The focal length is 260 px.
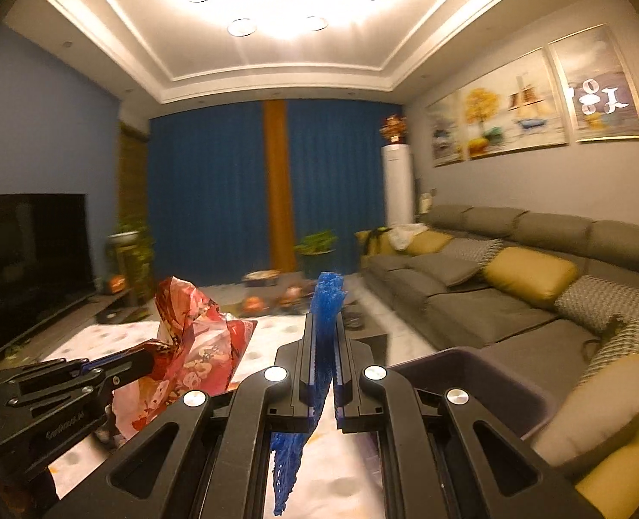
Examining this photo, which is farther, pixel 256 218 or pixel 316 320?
pixel 256 218

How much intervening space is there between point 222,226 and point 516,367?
3280mm

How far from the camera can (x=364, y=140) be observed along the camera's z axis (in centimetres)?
331.6

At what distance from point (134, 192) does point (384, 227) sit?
3073mm

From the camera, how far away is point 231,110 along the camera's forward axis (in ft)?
9.787

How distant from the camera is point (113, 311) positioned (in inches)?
65.78

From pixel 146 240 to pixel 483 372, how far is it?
276.4 cm

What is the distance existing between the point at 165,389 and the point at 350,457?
25.7 centimetres

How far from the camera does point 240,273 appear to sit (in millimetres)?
3343

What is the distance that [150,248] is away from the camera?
90.89 inches

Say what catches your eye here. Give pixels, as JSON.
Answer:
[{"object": "soft blue foam net", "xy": [327, 300]}]

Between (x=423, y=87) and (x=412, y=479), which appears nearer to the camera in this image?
(x=412, y=479)

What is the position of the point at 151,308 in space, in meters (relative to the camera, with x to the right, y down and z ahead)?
(-1.795, 0.524, 2.394)

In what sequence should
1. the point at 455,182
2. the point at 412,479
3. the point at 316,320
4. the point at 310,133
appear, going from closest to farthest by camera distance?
1. the point at 412,479
2. the point at 316,320
3. the point at 455,182
4. the point at 310,133

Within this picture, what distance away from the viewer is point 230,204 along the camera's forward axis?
10.463 feet

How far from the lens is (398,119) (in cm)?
309.2

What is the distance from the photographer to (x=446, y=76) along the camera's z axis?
219.3cm

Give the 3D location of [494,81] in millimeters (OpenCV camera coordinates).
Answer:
(1529, -1565, 1555)
